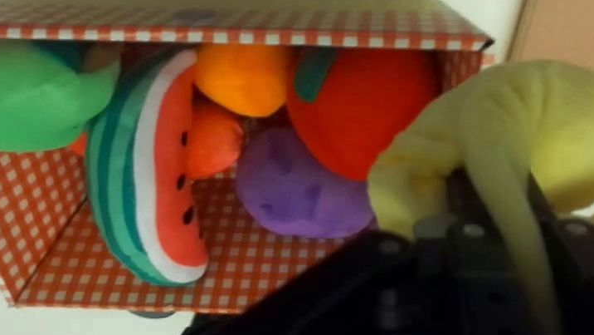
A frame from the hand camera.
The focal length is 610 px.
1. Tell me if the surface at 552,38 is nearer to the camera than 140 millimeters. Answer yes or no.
No.
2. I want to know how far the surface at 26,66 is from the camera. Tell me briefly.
The camera is separated from the surface at 26,66 by 274 millimeters.
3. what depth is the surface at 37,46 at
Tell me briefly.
The surface at 37,46 has a depth from the camera of 278 millimeters.
